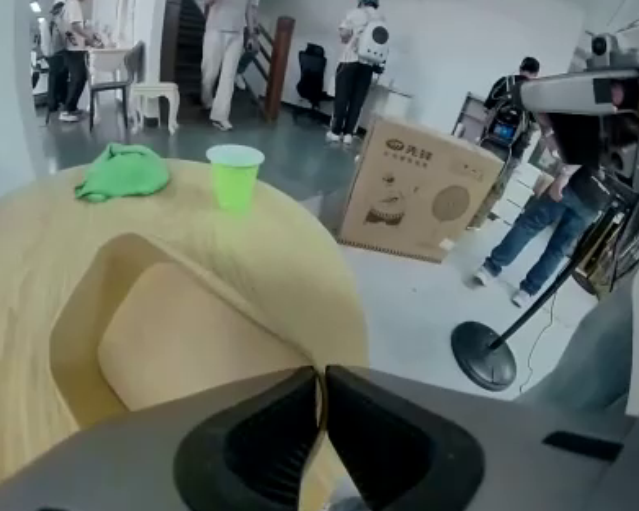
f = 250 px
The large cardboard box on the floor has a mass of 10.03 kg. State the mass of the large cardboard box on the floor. The large cardboard box has a mass of 10.03 kg.
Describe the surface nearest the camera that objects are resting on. It is a rounded tabletop with a light wood finish.
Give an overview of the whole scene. A gripper with dark jaws reaches over a light wood table holding a tan open-topped container, a green cup and a crumpled green cloth. Behind it is a room with white walls, where several people stand near chairs, a staircase and a large printed cardboard box.
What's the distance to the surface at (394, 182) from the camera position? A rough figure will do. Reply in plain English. Roughly 1.3 m from the viewpoint.
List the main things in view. Cloth, cup, open container, table, cardboard box, chairs, stool, people, black-based stand, gripper jaws
